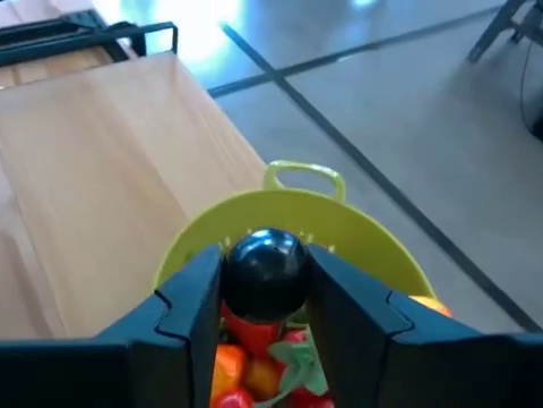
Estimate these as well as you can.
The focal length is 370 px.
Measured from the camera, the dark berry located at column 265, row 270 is 10 cm away.
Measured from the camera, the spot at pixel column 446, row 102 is 225 cm away.
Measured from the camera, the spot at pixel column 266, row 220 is 24 cm away.
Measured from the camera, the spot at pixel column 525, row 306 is 154 cm away.
